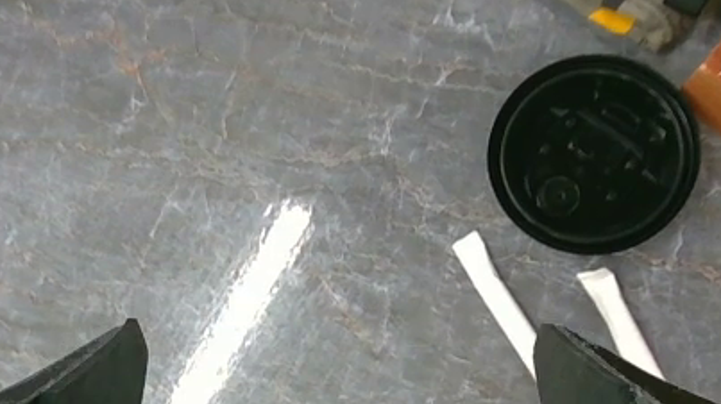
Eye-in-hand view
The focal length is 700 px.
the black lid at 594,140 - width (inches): 3.5
